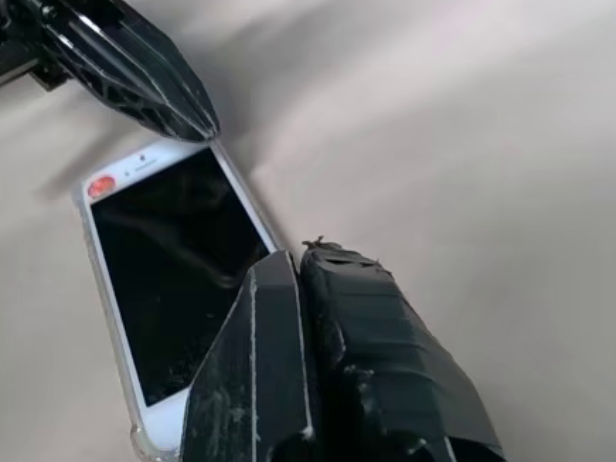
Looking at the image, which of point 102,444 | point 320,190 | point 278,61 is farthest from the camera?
point 278,61

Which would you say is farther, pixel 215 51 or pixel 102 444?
pixel 215 51

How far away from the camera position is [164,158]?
0.683 ft

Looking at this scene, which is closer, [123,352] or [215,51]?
[123,352]

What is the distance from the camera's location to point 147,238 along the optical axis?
18.6cm

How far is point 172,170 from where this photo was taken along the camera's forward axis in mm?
204

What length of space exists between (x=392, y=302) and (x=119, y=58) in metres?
0.15

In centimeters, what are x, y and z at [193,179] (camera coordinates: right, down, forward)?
(-4.2, -1.9, 19.9)

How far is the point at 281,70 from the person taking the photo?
9.39 inches

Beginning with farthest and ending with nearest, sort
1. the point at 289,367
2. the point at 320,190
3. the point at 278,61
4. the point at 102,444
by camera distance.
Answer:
1. the point at 278,61
2. the point at 320,190
3. the point at 102,444
4. the point at 289,367

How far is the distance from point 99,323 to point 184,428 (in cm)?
12.6

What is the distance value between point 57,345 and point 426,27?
0.19 m

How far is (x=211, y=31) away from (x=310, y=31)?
0.05 m

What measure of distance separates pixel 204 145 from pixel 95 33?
55 mm

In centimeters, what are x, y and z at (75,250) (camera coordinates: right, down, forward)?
(-8.5, 0.7, 19.7)

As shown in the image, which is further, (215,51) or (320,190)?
(215,51)

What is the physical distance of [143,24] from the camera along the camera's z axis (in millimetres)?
196

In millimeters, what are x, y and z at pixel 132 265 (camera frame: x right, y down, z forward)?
(-58, 12, 181)

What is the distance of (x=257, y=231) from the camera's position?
0.18m

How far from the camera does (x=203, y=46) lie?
0.26 m

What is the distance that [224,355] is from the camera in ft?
0.22

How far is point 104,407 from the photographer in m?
0.15

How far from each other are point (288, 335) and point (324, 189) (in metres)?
0.13
